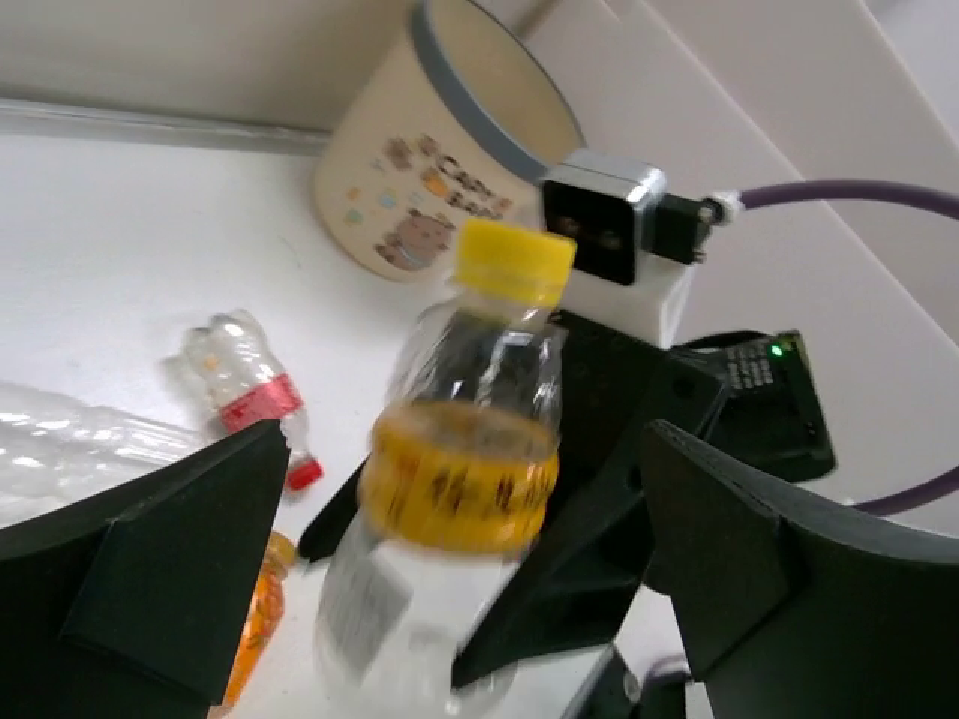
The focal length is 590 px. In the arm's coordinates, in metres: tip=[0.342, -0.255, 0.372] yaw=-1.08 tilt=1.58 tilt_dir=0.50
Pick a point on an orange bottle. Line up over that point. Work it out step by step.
Orange bottle: at (264, 614)
Where the gripper would land: (452, 436)
Offset right in the image ≈ 0.080 m, ignoring height (the point only appears left of the landing spot because of the viewpoint)
Offset up in the image ≈ 0.039 m, ignoring height (the point only appears below the landing spot because of the viewpoint)
Image right, in the arm's axes = (cos(yaw), sin(yaw)) = (cos(-1.08), sin(-1.08)) = (0.471, -0.882)
Image up, in the arm's axes = (-sin(yaw), cos(yaw)) = (0.882, 0.471)
Move = offset right × image right + offset up × image up = 0.080 × (0.471, -0.882) + 0.039 × (0.882, 0.471) = (0.072, -0.052) m
Goal = tip + move = (0.342, -0.255) + (0.072, -0.052) = (0.414, -0.307) m
Distance to move = √(0.072² + (-0.052)²) = 0.089 m
Lined up to begin with (within 0.02 m)? 0.089 ≥ 0.02, so no
